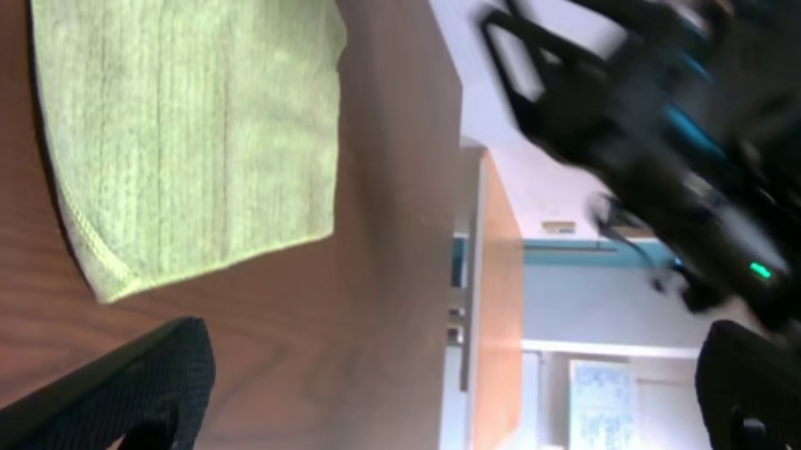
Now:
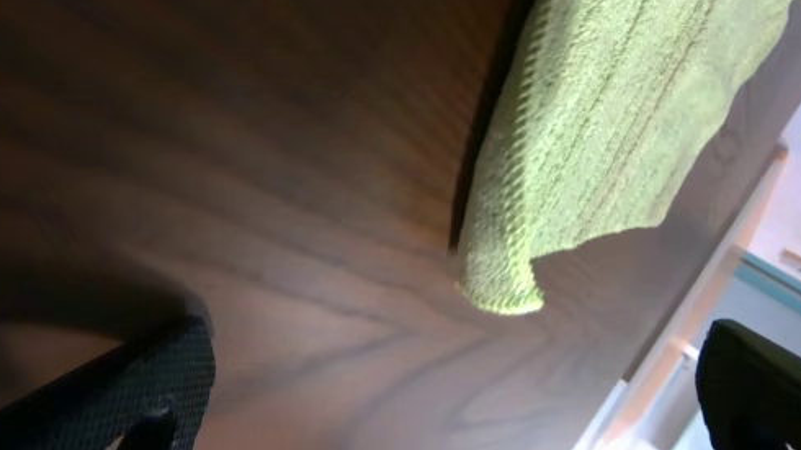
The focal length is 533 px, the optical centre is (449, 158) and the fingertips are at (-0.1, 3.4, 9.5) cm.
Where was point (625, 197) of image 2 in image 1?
[261, 220]
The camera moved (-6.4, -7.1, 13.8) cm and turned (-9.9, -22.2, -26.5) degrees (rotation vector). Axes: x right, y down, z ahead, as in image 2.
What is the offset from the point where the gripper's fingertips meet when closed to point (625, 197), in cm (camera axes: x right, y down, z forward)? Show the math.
Match in image 1: (261, 220)
Lens distortion: small
With the camera's turn undone = (261, 220) rotated by (9.9, 22.2, 26.5) degrees = (481, 89)
Parallax in x = 481 − 625 = -144 px
Pixels from centre = 481 − 449 = 32 px
Depth = (focal length × move right − pixels from centre × move ahead) ÷ parallax = (533 × (-6.4) − 32 × 13.8) ÷ (-144) = (-3411.2 − 441.6) ÷ (-144) = -3852.8 ÷ (-144) = 26.8 cm
Right of the camera = (x − centre x) × depth ÷ focal length = (625 − 449) × 26.8 ÷ 533 = 8.8 cm
Down from the camera = (y − centre y) × depth ÷ focal length = (197 − 158) × 26.8 ÷ 533 = 2.0 cm
Offset = (right, down, depth) − fingertips = (8.8, 2.0, 26.8) − (-0.1, 3.4, 9.5) = (8.9, -1.4, 17.3) cm
Between the fingers? no
